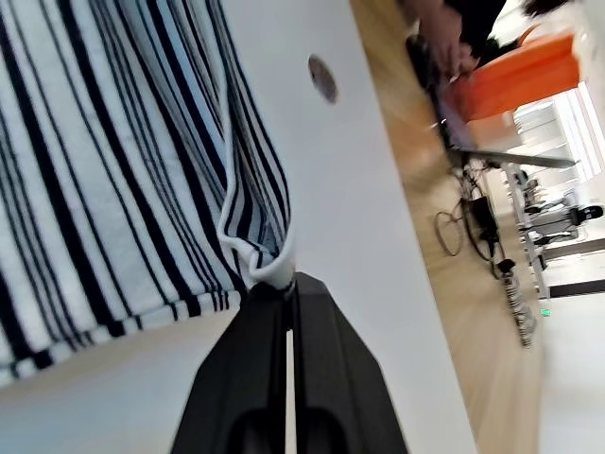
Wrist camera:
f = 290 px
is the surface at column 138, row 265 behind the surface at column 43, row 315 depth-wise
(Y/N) Y
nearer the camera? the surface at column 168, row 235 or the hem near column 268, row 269 The hem near column 268, row 269 sits closer.
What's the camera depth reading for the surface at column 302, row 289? I'd say 81 mm.
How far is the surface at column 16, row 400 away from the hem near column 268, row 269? I get 100 mm.
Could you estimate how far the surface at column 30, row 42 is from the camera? I'd estimate 117 mm.
